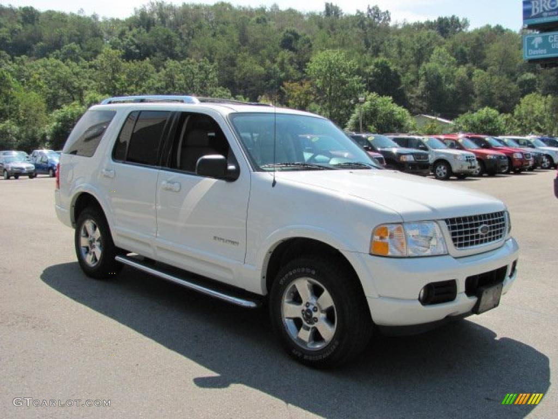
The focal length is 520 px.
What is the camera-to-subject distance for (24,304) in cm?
521

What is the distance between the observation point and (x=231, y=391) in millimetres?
3506

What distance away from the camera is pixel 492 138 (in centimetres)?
2769

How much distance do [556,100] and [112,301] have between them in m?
81.8

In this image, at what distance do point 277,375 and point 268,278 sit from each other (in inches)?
31.9

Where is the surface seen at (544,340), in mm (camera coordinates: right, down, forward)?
(2261, 1118, 4473)

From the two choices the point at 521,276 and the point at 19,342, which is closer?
the point at 19,342

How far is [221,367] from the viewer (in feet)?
12.7

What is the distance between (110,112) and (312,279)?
352cm

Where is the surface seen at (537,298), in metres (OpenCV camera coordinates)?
(2.78, 0.95, 5.63)

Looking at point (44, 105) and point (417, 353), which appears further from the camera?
point (44, 105)

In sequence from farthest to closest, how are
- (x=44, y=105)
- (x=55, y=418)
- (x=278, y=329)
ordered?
(x=44, y=105) > (x=278, y=329) > (x=55, y=418)

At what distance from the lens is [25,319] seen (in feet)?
15.7

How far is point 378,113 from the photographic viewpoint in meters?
63.8

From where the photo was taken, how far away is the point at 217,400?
3.38m

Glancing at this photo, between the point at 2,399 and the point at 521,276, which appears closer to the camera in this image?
the point at 2,399

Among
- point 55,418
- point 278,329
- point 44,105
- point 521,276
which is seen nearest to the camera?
point 55,418

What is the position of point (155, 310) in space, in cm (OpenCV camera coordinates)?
(-120, 98, 511)

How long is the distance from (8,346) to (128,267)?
2.54 metres

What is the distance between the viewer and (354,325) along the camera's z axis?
3584mm

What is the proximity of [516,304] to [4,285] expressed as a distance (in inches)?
219

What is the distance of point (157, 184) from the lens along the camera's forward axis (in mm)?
5043

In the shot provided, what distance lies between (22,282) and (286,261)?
3571mm
